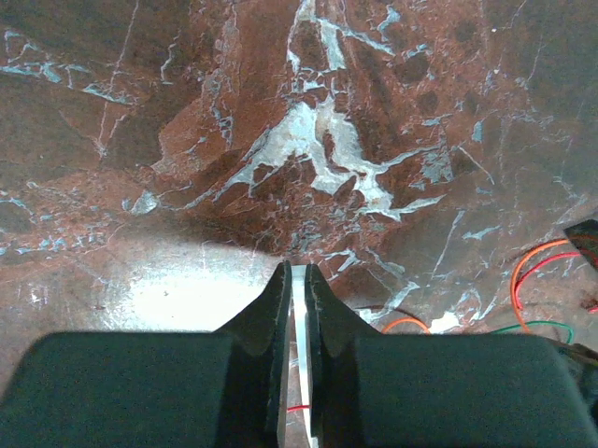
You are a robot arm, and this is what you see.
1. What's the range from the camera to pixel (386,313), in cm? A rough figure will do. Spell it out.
nineteen centimetres
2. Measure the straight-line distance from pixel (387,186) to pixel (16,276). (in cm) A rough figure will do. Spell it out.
fifteen centimetres
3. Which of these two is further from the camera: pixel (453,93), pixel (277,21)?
pixel (453,93)
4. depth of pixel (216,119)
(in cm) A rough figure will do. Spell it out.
thirteen centimetres
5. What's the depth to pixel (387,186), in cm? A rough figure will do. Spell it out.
sixteen centimetres
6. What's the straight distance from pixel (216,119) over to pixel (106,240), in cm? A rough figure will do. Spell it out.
six centimetres
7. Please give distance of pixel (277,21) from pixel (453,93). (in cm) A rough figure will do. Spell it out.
eight centimetres
